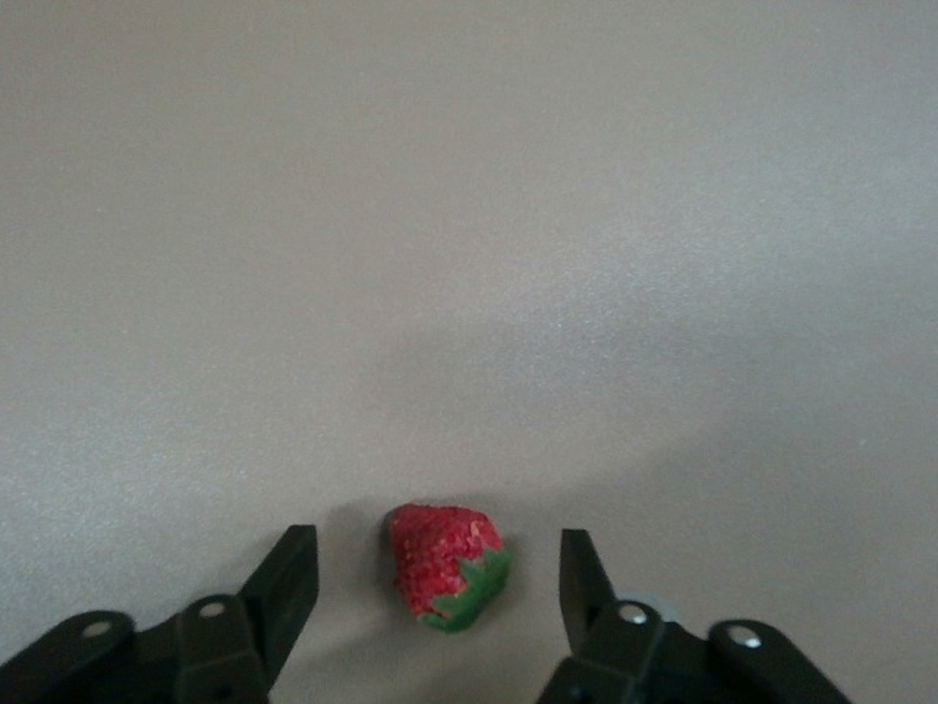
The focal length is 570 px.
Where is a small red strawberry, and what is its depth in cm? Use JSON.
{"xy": [455, 561], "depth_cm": 14.8}
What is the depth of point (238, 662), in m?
0.089
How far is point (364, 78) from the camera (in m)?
0.190
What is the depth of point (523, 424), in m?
0.182
